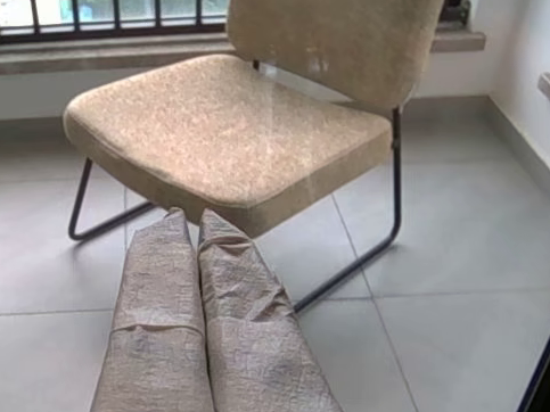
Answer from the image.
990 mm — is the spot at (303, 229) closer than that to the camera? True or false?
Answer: False
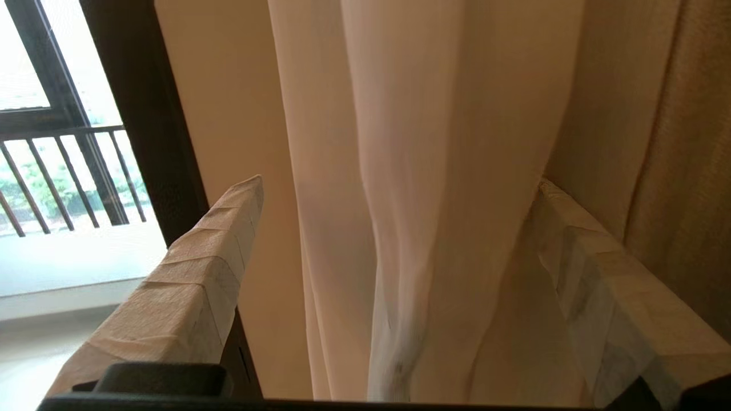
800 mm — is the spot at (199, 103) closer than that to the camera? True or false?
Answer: True
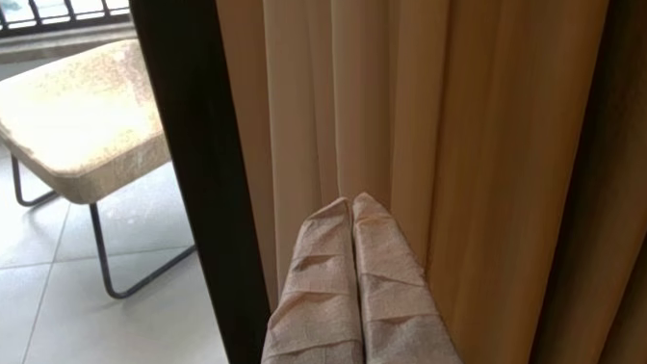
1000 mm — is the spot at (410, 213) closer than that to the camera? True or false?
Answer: True
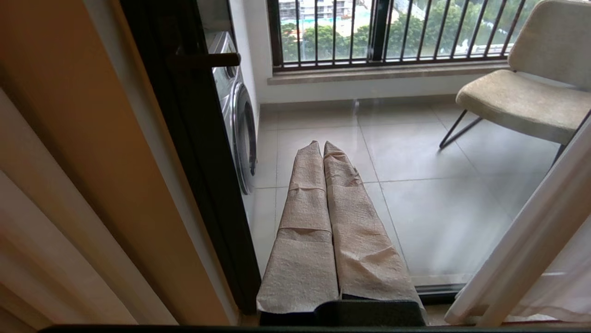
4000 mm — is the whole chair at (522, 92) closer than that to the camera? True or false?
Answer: True
